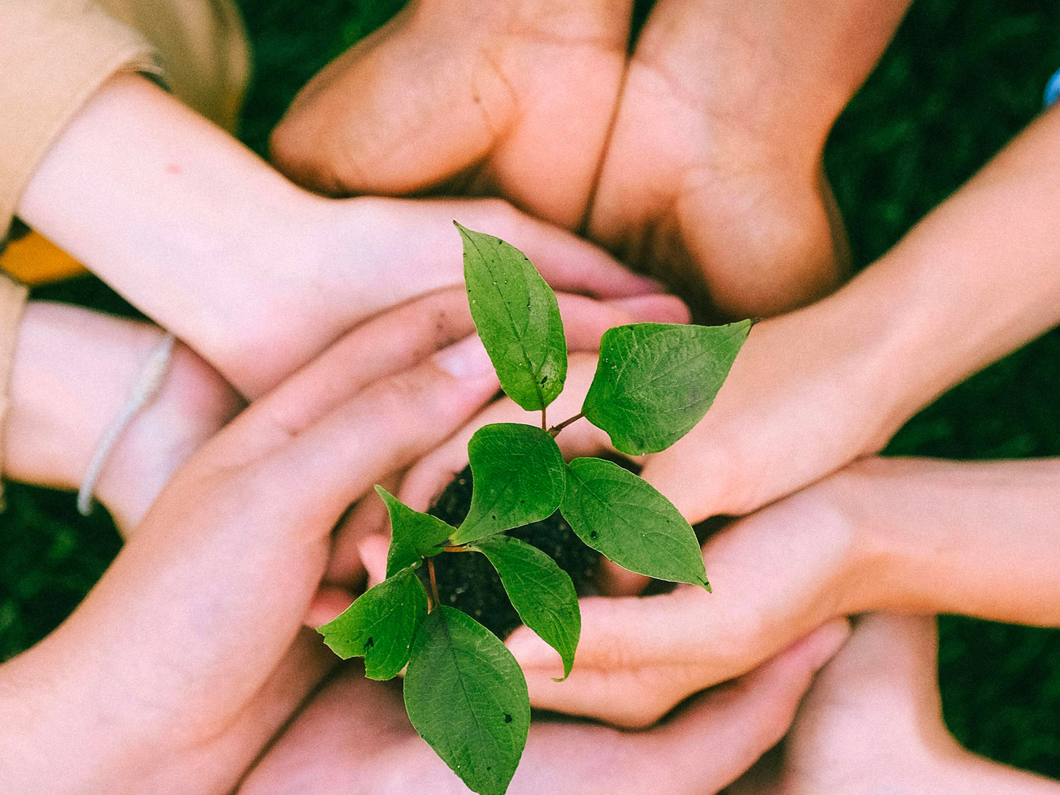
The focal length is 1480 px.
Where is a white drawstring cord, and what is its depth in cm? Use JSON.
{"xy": [127, 416], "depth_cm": 61.1}
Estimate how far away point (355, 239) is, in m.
0.596
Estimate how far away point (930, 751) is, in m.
0.560
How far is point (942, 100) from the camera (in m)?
0.837
